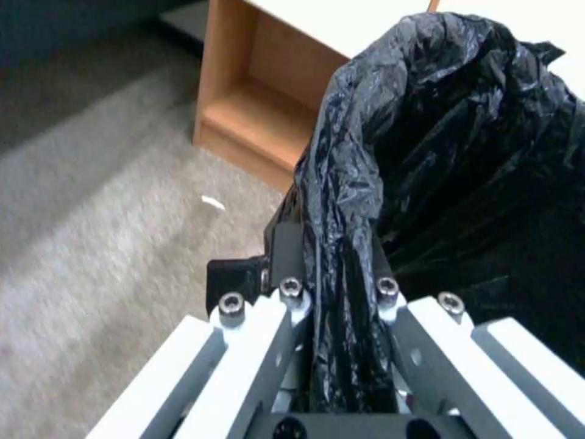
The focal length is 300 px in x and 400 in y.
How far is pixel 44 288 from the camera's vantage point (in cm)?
40.6

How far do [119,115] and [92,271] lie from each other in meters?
0.350

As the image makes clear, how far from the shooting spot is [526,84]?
0.168 metres

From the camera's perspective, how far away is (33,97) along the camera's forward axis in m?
0.618

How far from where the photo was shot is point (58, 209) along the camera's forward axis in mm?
485

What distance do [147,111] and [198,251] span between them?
36.3 centimetres

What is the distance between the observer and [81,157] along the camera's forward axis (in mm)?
570

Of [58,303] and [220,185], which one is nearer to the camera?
[58,303]

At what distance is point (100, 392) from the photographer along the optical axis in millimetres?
358

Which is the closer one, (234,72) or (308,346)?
(308,346)

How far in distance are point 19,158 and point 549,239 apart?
2.392 ft

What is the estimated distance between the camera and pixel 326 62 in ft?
2.811

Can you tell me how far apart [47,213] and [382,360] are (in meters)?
0.573

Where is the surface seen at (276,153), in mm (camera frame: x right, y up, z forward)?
(-36, 114, 694)

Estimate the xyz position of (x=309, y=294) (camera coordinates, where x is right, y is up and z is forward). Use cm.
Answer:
(0.6, -1.9, 10.1)

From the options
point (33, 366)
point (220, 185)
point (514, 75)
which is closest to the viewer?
point (514, 75)

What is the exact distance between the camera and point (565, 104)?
169mm

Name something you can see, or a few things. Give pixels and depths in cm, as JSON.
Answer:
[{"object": "liner", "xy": [366, 201], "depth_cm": 11.0}]
